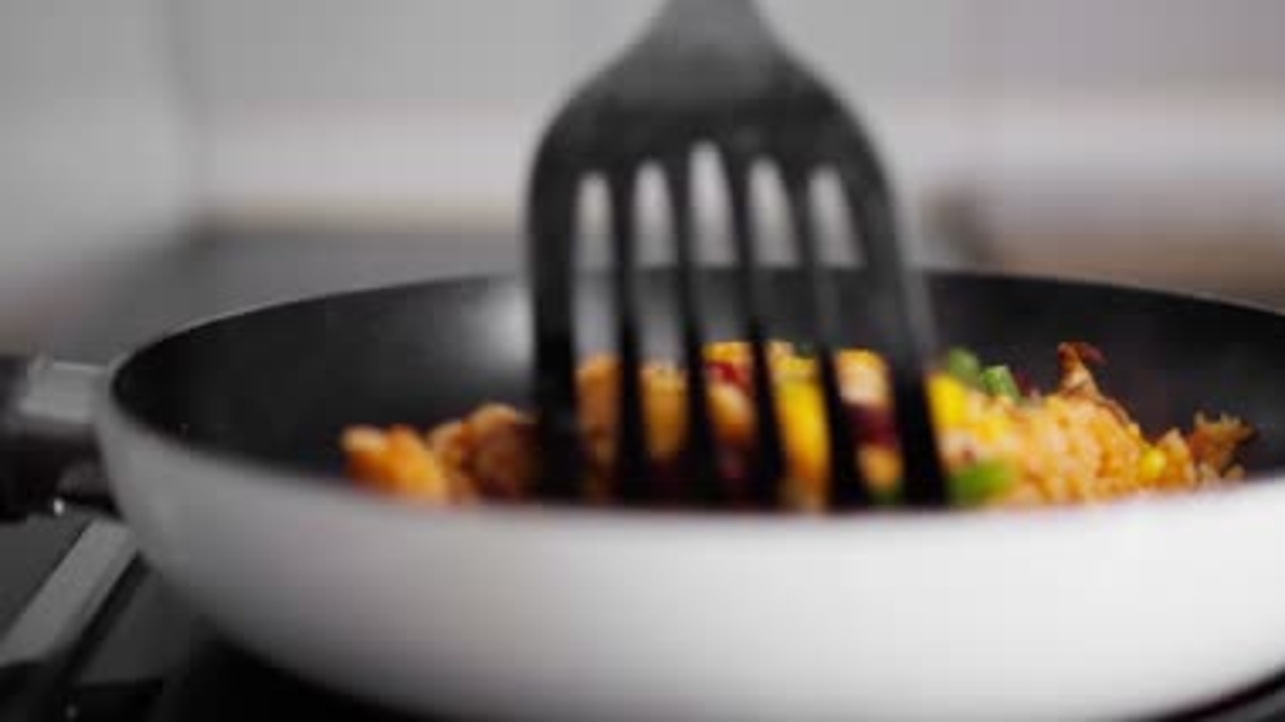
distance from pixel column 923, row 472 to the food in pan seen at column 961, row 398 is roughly 6.1 cm
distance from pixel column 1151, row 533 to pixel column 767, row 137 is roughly 13.1 cm
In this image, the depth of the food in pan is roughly 58.4 cm.
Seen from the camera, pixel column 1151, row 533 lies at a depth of 47.8 cm.
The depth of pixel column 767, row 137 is 57.0 cm.
